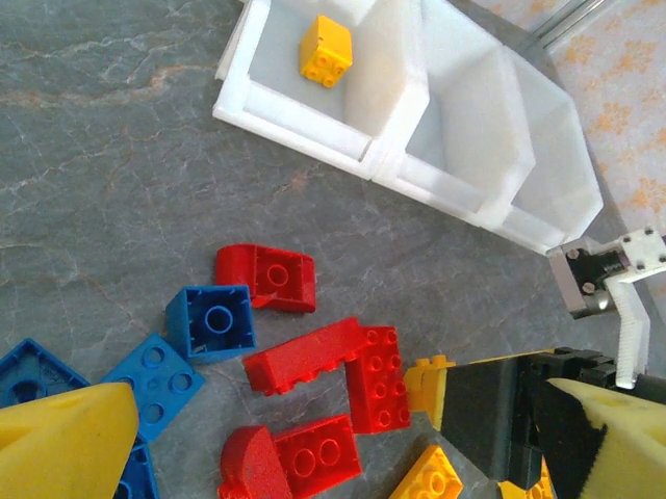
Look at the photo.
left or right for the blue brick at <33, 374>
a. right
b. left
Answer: b.
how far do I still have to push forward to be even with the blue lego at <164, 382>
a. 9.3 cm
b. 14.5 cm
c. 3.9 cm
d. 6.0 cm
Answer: d.
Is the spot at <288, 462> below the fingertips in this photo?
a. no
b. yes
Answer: b.
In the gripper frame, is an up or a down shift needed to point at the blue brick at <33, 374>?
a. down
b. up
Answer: a.
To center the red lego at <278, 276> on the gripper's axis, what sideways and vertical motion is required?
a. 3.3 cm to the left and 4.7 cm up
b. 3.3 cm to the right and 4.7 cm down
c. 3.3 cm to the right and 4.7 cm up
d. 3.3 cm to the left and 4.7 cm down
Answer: d.
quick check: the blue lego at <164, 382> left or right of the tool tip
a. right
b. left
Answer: b.
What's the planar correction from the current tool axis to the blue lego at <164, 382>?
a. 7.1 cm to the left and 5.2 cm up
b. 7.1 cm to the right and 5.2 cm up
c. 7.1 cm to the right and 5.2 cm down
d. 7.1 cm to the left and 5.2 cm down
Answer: d.
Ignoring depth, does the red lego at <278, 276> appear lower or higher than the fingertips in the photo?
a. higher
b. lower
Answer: a.
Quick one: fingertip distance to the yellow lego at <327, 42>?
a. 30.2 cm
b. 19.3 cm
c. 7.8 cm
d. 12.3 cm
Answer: a.
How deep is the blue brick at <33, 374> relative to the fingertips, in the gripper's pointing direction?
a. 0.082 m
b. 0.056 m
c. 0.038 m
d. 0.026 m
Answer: b.
